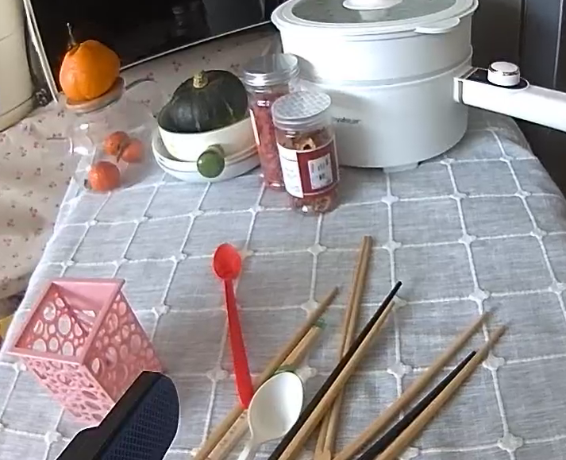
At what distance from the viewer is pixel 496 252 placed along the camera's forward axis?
0.41 metres

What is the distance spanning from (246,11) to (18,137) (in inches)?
15.88

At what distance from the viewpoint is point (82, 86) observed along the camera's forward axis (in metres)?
0.54

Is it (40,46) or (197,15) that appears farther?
(197,15)

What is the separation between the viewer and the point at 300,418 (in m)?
0.33

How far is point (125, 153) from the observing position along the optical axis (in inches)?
25.70

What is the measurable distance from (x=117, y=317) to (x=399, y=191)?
317 mm

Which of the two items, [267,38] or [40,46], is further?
[267,38]

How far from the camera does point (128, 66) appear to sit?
666 mm

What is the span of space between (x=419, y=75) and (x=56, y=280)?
381mm

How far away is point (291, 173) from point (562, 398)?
32.0cm

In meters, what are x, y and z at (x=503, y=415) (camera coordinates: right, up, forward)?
(0.147, -0.130, 0.294)

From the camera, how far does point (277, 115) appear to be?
1.473ft

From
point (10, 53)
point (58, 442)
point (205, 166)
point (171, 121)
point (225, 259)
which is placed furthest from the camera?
point (10, 53)

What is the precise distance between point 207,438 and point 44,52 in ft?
1.81

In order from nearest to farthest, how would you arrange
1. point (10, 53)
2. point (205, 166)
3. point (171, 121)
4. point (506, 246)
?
1. point (506, 246)
2. point (205, 166)
3. point (171, 121)
4. point (10, 53)

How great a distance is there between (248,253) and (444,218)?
0.20m

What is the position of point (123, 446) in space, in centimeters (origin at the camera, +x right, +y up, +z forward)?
(-3.3, -4.2, 8.7)

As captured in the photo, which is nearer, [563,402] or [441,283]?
[563,402]

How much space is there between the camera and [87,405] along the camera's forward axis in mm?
337

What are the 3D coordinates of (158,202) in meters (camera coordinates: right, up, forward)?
(-0.152, 0.033, 0.581)

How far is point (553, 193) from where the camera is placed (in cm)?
46.4

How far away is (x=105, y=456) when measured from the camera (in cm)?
8.1
